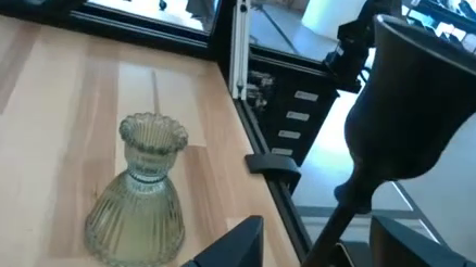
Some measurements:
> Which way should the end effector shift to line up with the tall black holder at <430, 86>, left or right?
Right.
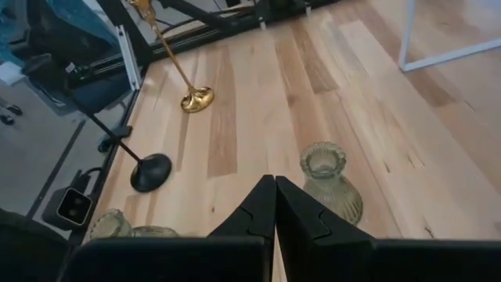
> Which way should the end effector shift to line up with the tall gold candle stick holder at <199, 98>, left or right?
Left.
